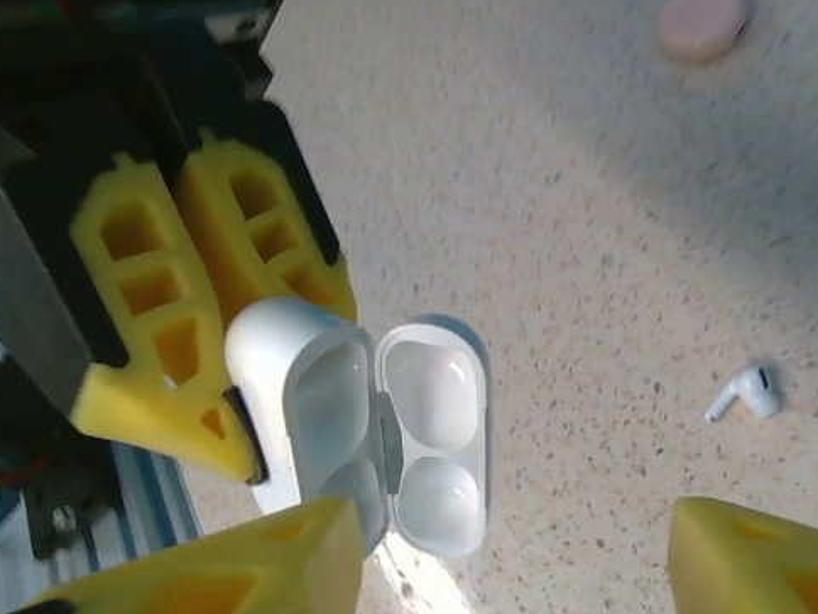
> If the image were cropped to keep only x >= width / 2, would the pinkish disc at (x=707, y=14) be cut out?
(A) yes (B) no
(B) no
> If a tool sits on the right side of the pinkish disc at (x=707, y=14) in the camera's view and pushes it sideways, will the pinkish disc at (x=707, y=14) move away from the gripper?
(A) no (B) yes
(A) no
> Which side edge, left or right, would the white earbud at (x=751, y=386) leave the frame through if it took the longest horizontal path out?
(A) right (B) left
(B) left
